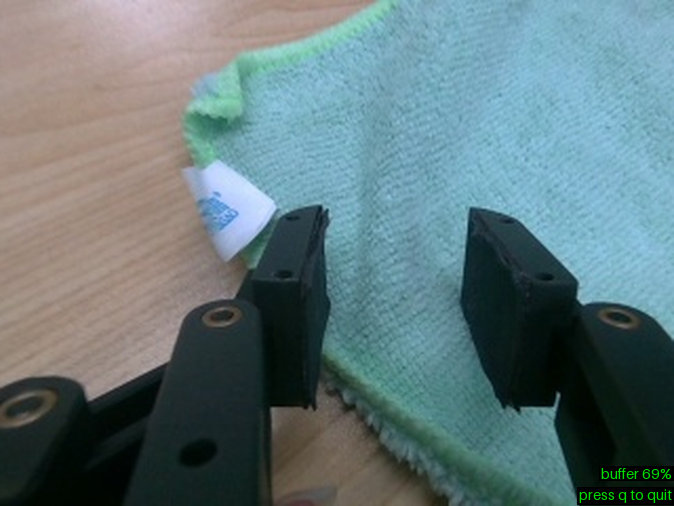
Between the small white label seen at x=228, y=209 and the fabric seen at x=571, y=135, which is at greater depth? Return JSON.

{"value": "fabric"}

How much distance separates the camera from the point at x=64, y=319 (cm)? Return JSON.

{"value_cm": 10.7}

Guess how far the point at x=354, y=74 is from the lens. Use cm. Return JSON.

{"value_cm": 12.7}

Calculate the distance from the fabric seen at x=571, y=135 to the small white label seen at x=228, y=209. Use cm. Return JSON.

{"value_cm": 9.6}

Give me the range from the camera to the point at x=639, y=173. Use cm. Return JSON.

{"value_cm": 12.0}

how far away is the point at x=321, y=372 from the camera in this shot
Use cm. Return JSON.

{"value_cm": 9.2}

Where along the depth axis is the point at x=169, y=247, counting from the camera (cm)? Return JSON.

{"value_cm": 11.5}

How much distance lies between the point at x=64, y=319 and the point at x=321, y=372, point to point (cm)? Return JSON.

{"value_cm": 6.1}

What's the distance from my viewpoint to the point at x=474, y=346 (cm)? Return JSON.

{"value_cm": 9.4}

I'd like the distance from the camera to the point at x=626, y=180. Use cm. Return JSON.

{"value_cm": 11.8}

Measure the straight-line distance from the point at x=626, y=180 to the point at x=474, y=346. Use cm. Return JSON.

{"value_cm": 6.8}

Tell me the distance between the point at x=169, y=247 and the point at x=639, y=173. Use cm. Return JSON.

{"value_cm": 12.6}

